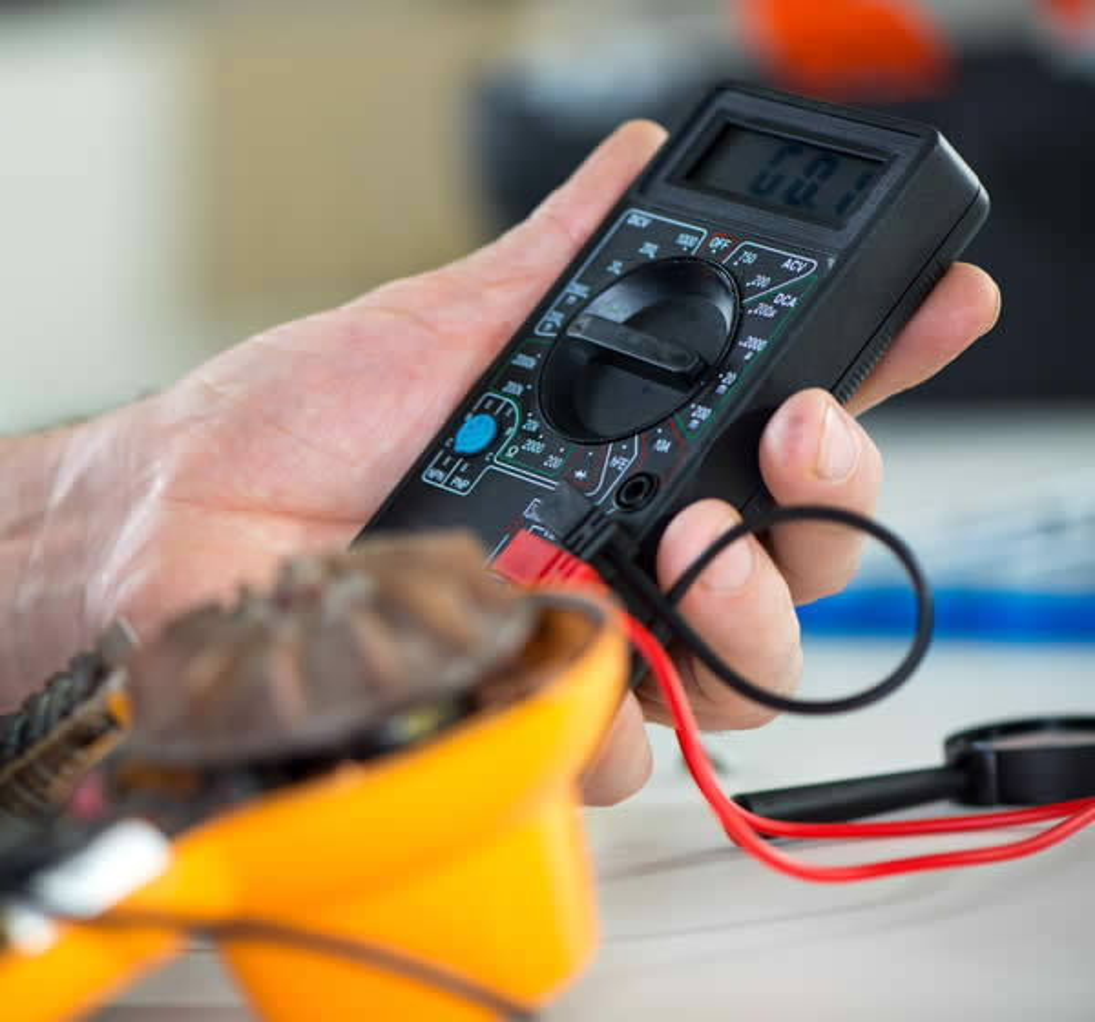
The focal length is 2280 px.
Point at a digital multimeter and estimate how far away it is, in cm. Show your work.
Position in the image: (699, 316)
Endpoints: (365, 530), (935, 130)
Span in pixels = √((935 - 365)² + (530 - 130)²) = 696 px
Real span ≈ 12.7 cm
Distance from the camera = focal length × real span / span in pixels = 2280 × 12.7 / 696 = 41.6 cm
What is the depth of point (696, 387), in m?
0.406
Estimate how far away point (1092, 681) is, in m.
0.480
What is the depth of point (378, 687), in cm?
27.0
